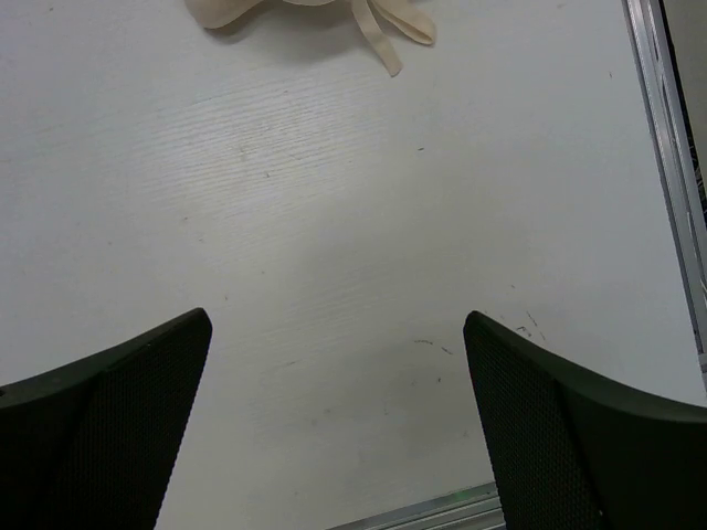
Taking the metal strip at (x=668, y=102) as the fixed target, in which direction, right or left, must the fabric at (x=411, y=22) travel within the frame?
right
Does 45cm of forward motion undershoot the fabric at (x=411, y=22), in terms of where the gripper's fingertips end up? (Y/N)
N.
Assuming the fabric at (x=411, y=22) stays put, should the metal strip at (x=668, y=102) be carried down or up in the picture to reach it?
up
